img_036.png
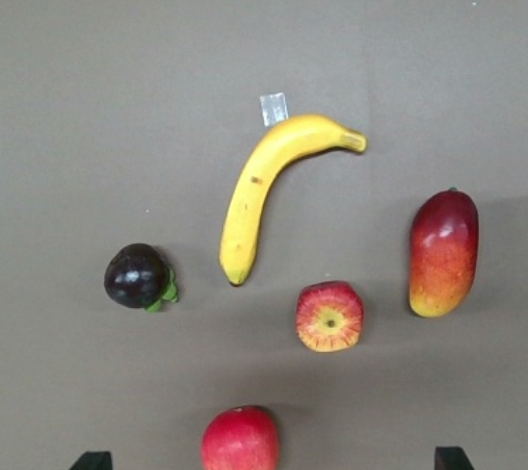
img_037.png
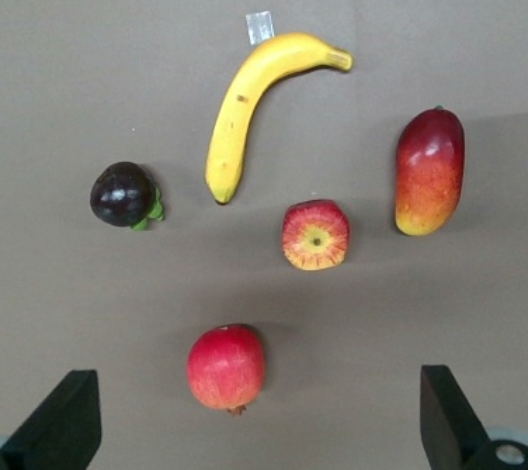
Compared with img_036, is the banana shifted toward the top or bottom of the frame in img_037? top
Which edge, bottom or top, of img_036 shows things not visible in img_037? top
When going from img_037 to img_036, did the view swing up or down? up
